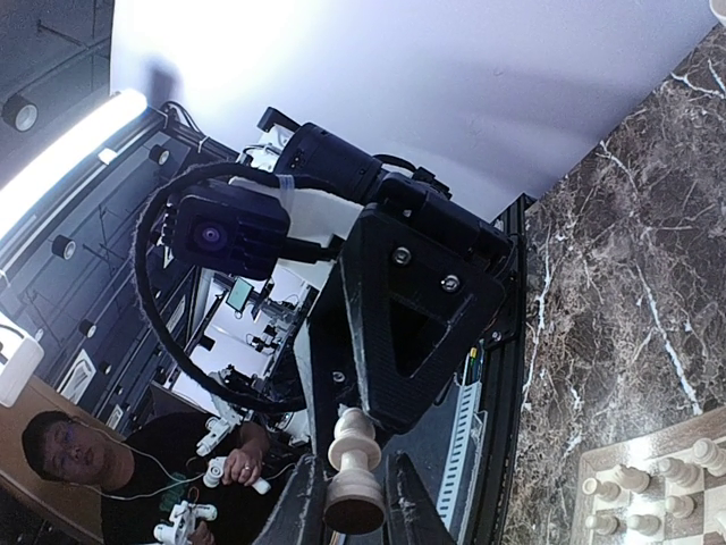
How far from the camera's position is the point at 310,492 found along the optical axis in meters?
0.074

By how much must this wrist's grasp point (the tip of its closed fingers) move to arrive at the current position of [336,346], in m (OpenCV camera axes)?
(-0.007, -0.020, 0.076)

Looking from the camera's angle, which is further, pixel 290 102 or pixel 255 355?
pixel 255 355

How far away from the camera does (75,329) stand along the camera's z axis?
10.992 feet

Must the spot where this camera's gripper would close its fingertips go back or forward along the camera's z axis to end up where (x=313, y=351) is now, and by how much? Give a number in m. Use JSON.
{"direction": "forward", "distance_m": 0.066}

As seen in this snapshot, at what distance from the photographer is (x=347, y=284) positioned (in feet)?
0.462

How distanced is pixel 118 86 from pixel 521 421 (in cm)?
102.9

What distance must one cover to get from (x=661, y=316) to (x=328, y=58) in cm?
60.1

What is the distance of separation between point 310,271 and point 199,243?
0.184 ft

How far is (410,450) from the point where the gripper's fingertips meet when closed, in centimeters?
54.5

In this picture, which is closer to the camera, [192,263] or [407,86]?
[192,263]

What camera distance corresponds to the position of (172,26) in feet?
1.935

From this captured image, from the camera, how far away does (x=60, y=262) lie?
9.926ft

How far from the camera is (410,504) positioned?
70 mm

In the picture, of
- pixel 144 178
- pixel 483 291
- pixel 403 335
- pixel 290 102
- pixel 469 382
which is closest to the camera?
pixel 483 291

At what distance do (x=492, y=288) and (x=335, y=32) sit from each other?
1.844 feet

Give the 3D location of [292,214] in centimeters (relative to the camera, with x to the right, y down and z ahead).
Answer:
(-2.8, -2.8, 17.8)

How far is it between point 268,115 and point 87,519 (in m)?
2.289

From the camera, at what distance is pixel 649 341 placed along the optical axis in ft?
0.929

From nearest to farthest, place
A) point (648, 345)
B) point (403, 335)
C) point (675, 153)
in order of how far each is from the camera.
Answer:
point (403, 335), point (648, 345), point (675, 153)

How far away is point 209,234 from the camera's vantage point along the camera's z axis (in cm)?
15.7

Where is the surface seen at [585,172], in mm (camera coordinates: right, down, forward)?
(354, -154, 505)

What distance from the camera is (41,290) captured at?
9.410 ft

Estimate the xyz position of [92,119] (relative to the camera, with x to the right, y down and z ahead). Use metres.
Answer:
(-0.498, -0.294, 0.592)

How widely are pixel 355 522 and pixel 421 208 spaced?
0.402 feet

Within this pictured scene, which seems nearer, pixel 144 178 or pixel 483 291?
pixel 483 291

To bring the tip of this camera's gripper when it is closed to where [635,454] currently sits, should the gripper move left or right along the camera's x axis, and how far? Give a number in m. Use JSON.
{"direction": "right", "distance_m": 0.215}
